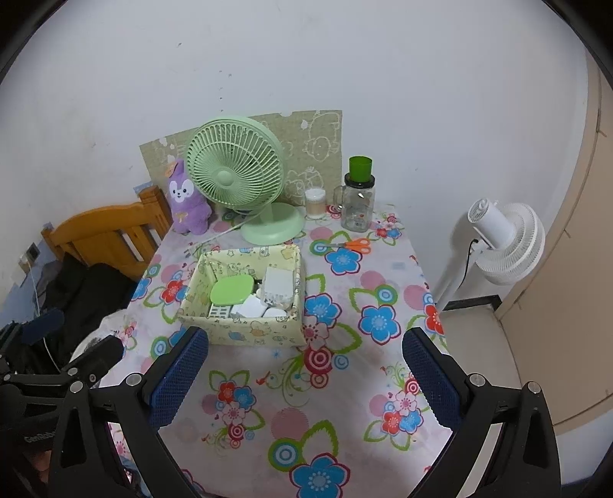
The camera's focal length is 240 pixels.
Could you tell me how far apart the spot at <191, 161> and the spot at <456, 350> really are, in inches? Around 56.0 in, point to point.
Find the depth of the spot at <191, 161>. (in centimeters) 40.6 cm, roughly.
